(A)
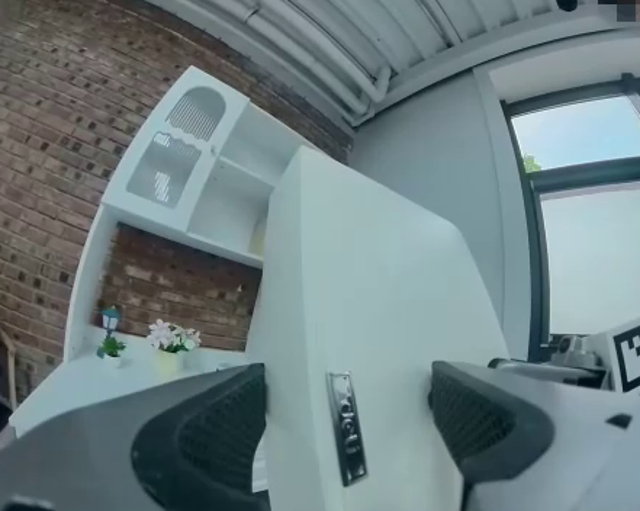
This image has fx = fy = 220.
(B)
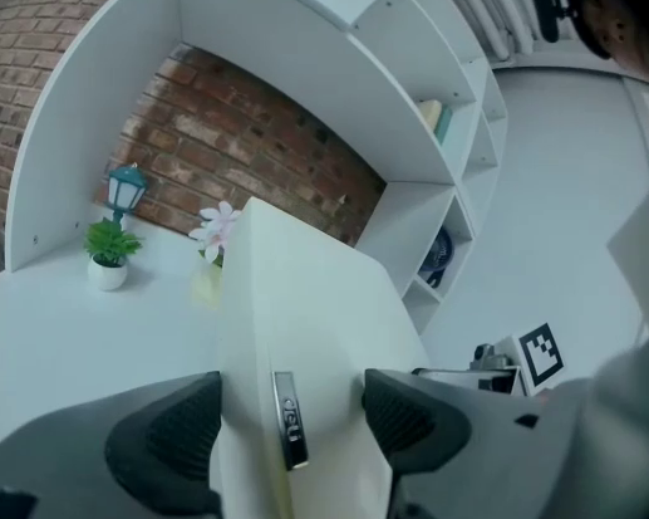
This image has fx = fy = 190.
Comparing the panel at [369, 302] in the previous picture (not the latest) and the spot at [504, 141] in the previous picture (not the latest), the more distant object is the spot at [504, 141] in the previous picture (not the latest).
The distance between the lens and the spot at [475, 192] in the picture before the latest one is 0.835 meters.
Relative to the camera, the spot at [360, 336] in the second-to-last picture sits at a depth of 0.085 meters.
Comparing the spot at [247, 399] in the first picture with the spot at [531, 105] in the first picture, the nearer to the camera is the spot at [247, 399] in the first picture.
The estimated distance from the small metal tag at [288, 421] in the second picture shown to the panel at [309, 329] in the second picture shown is 0.043 meters.
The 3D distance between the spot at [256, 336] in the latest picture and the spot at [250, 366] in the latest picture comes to 0.013 meters.
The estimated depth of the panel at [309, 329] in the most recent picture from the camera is 0.090 meters.
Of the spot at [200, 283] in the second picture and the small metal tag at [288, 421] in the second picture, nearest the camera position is the small metal tag at [288, 421] in the second picture.
